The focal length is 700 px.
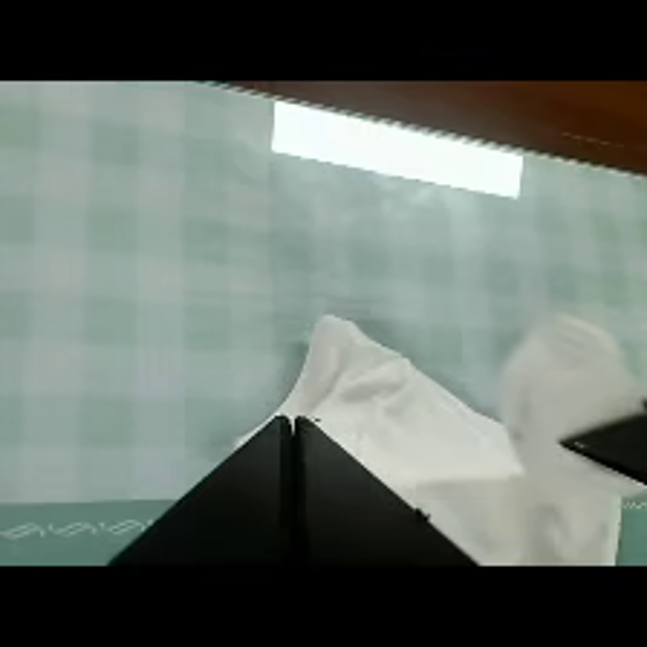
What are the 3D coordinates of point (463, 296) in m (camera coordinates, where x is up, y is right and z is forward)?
(0.038, 0.158, 0.678)

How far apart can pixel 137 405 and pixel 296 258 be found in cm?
19.1

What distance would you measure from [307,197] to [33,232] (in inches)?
9.42

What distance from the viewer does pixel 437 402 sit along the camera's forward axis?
635 mm

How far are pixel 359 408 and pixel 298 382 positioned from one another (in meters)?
0.060

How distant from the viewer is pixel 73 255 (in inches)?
21.15

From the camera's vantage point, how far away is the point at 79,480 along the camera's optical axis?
1.631ft

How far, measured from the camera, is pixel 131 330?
54.2 centimetres

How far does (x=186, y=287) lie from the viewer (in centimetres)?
56.8

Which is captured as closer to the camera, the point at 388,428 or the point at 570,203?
the point at 388,428

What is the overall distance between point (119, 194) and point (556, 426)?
0.456 m

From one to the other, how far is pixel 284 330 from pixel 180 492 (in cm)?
16.1

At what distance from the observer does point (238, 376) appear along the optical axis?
56.7cm

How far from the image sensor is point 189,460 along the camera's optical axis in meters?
0.533

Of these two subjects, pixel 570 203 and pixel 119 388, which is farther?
pixel 570 203

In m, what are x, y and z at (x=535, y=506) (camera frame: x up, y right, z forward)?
(-0.157, 0.213, 0.631)

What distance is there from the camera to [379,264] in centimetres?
64.8

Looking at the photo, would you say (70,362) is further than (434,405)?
No

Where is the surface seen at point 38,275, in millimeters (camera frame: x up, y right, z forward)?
(44, -198, 523)

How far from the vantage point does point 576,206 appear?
77.3 centimetres

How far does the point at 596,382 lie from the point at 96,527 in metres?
0.506
